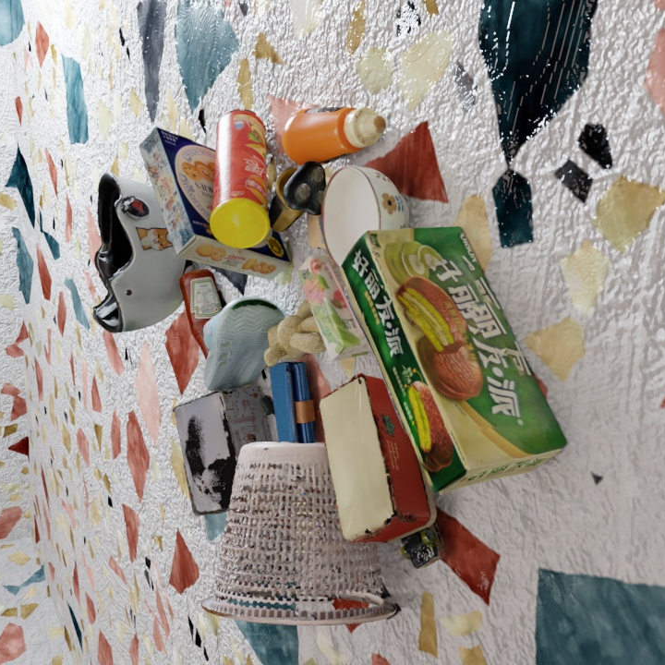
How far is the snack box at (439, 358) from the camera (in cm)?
76.5
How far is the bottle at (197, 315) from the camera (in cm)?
136.0
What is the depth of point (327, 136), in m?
0.907
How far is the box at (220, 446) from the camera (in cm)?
133.3
